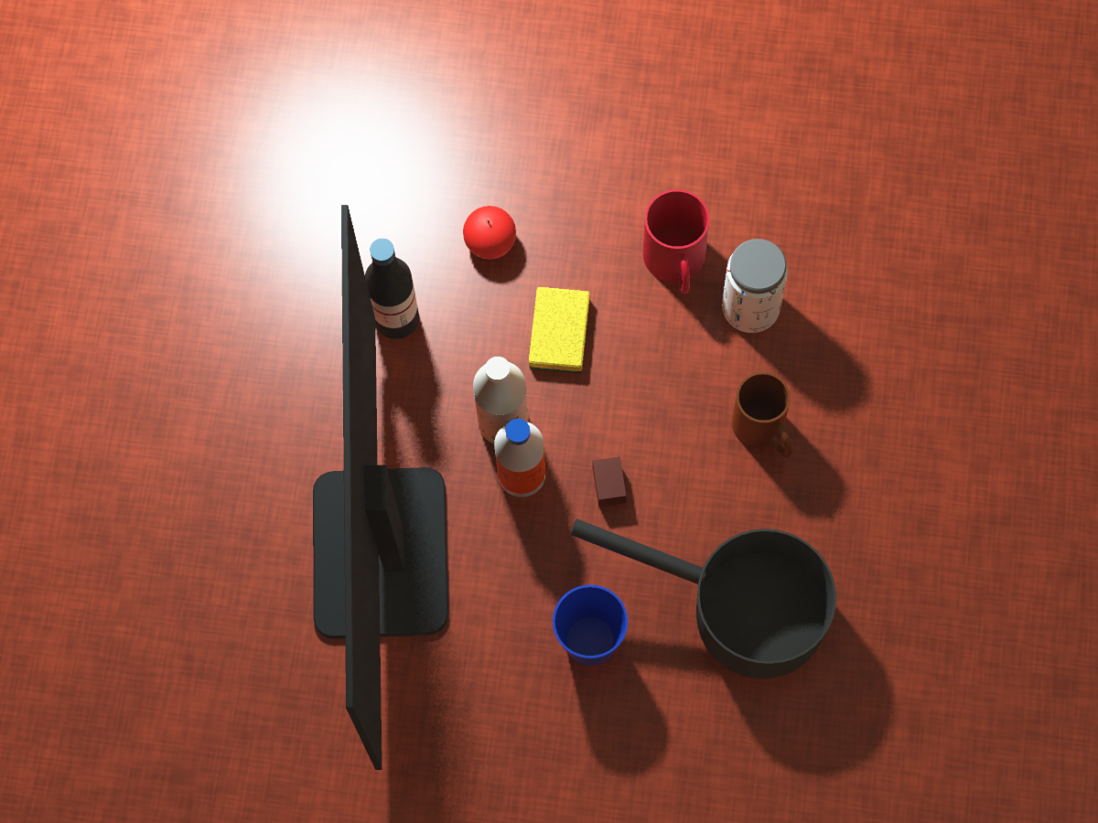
Compute the depth of the spot at x=443, y=400 in camera coordinates.
(a) 14.0 m
(b) 30.0 m
(c) 3.1 m
(d) 6.5 m
Answer: (c)
Compute the depth of the block at x=608, y=481 in camera coordinates.
(a) 5.8 m
(b) 3.0 m
Answer: (b)
Compute the depth of the mug at x=762, y=412 in camera coordinates.
(a) 4.5 m
(b) 2.0 m
(c) 6.8 m
(d) 3.0 m
Answer: (d)
Compute the depth of the pot at x=748, y=596 in camera coordinates.
(a) 0.9 m
(b) 3.0 m
(c) 1.7 m
Answer: (b)
Compute the depth of the jar at x=754, y=285 in camera coordinates.
(a) 4.2 m
(b) 2.9 m
(c) 2.1 m
Answer: (b)
